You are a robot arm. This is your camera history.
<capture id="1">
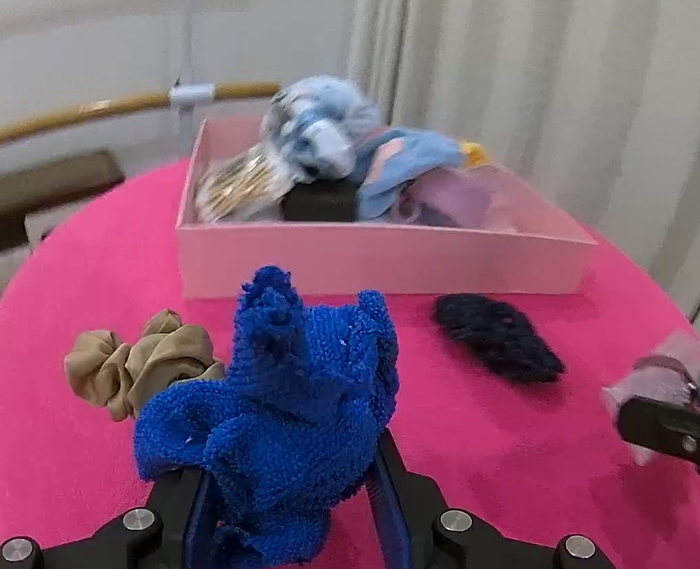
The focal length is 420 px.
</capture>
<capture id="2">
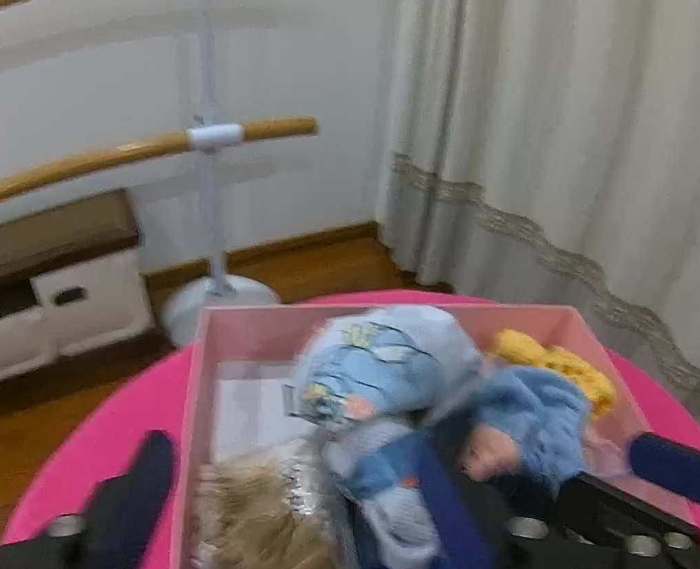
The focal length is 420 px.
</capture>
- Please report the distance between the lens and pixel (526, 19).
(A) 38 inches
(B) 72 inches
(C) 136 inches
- (A) 38 inches
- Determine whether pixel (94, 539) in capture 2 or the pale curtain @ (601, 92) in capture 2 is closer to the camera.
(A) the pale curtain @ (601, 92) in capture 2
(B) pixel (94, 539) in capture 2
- (B) pixel (94, 539) in capture 2
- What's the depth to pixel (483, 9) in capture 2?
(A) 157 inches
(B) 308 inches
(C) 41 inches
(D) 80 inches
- (C) 41 inches
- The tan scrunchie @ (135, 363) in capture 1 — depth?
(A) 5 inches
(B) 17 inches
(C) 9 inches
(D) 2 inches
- (A) 5 inches
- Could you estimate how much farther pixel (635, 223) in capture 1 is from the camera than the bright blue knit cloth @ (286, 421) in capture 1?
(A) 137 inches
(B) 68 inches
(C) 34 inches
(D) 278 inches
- (C) 34 inches
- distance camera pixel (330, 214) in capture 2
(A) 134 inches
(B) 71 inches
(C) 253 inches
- (B) 71 inches
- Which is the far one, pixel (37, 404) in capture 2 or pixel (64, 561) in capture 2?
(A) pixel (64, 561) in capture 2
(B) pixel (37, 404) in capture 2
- (B) pixel (37, 404) in capture 2
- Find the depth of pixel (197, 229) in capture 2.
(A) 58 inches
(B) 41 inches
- (A) 58 inches
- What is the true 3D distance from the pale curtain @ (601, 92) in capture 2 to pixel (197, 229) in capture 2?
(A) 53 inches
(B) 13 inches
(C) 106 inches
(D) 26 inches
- (A) 53 inches
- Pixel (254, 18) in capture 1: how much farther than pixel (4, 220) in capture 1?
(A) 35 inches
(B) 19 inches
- (B) 19 inches
